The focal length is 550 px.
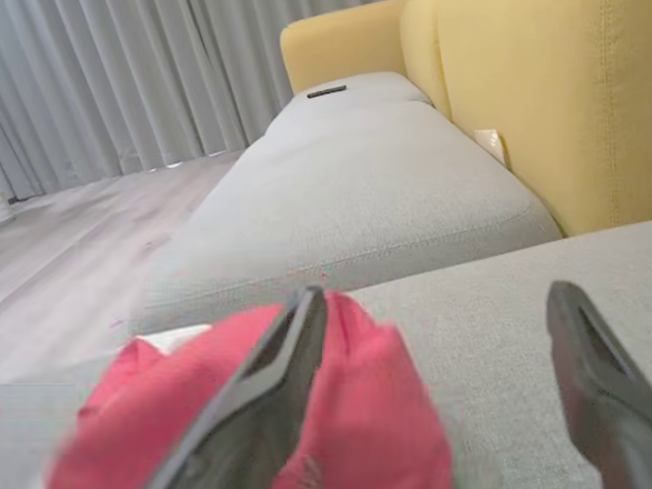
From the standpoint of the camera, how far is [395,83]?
2094mm

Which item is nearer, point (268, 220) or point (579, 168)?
point (579, 168)

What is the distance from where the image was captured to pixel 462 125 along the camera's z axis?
1368 mm

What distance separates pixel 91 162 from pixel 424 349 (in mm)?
4016

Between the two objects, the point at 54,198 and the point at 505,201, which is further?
the point at 54,198

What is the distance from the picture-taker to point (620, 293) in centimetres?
34.5

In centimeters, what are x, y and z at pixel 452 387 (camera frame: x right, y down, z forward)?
(7.1, 8.1, 30.1)

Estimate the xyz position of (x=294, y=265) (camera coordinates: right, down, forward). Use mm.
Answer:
(-35, 25, 672)

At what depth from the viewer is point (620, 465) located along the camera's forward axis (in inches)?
2.56

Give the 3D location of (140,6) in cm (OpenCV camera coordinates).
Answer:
(-110.6, -144.9, 361.3)

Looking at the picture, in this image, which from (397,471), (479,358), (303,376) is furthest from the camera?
(479,358)

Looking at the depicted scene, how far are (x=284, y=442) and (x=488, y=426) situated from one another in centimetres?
20.9

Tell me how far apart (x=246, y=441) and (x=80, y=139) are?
166.23 inches

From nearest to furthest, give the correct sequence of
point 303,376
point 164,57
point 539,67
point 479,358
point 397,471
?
point 303,376
point 397,471
point 479,358
point 539,67
point 164,57

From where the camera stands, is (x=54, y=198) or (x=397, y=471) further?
(x=54, y=198)

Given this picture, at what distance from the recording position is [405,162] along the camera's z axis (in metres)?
0.884

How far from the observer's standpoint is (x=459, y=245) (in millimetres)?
643

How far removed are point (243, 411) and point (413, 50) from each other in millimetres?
2175

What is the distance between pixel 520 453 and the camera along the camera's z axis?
9.57 inches

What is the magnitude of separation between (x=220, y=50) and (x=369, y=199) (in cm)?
324.1

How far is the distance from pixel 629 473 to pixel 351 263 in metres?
0.594

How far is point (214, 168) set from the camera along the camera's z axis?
3429mm

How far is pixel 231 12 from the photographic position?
3603 mm
